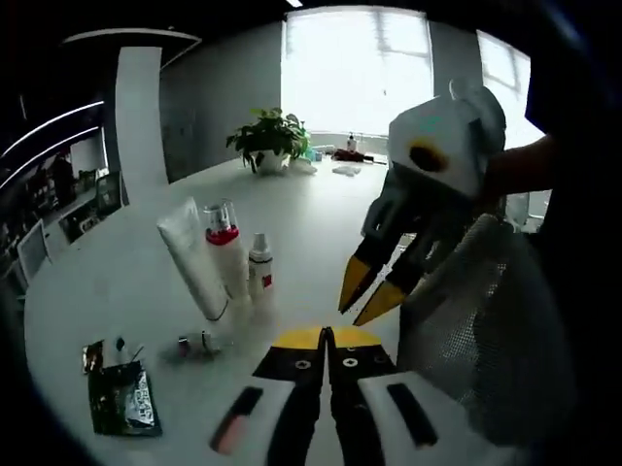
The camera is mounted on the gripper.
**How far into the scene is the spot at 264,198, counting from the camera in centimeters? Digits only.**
68

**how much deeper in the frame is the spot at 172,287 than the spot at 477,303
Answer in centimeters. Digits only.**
14

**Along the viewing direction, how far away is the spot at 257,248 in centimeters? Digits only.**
25

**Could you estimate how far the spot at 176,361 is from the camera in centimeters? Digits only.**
19

